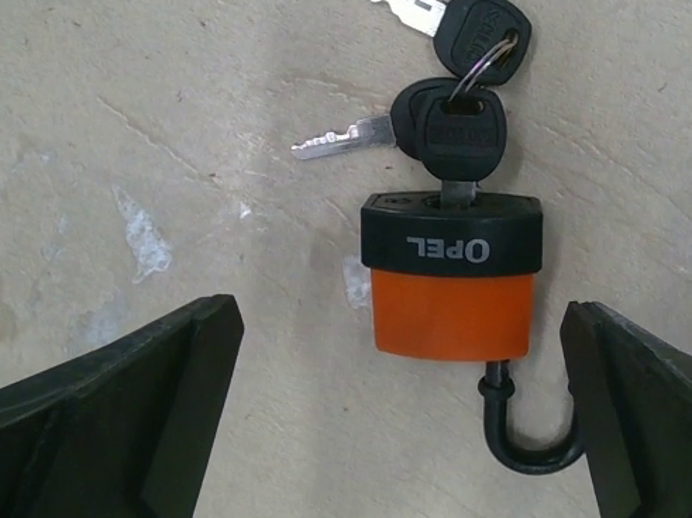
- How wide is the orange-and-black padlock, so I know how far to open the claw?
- Best guess: 41 millimetres.
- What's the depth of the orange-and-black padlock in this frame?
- About 150 millimetres from the camera.
